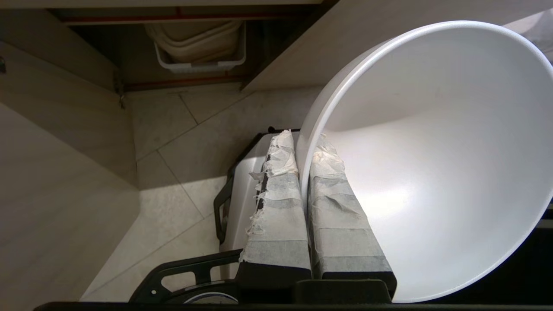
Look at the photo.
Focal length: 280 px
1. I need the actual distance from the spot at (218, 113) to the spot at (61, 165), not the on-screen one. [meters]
0.682 m
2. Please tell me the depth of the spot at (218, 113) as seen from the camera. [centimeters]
111.7 cm
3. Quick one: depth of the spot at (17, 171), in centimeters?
37.0 cm
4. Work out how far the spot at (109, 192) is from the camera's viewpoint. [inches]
27.3 in
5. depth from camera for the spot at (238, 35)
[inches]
32.7 in
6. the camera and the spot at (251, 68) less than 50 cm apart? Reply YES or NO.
NO
